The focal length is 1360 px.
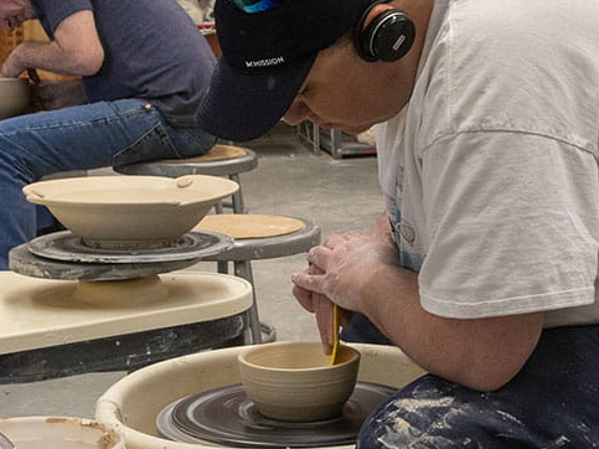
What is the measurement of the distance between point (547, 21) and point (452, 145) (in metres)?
0.18

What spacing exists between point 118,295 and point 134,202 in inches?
6.5

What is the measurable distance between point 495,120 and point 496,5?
0.49ft

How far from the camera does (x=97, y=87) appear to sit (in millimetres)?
4265

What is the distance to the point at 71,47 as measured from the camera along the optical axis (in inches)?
161

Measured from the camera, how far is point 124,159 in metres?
4.12

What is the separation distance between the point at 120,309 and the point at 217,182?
308mm

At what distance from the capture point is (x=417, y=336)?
1.51m

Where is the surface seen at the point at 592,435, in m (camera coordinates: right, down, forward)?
(0.32, 0.23, 1.49)

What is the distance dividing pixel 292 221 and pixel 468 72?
2117mm

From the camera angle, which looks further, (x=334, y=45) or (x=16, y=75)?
(x=16, y=75)

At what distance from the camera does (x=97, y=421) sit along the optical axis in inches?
62.2

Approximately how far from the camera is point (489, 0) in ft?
4.82

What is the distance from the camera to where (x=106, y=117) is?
406cm

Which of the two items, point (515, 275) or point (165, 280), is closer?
point (515, 275)

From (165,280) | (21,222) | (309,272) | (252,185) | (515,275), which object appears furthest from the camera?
(252,185)

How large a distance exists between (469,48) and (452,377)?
0.36 m

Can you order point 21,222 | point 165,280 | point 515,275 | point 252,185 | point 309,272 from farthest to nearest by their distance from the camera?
point 252,185, point 21,222, point 165,280, point 309,272, point 515,275

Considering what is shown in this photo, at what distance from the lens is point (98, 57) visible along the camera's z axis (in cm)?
415

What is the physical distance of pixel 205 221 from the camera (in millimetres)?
3511

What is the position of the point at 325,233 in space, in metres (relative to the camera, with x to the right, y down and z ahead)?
(0.11, 0.04, 5.53)

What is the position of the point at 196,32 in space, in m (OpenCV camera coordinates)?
(-0.33, -0.62, 4.38)

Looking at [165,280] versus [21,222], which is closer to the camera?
[165,280]
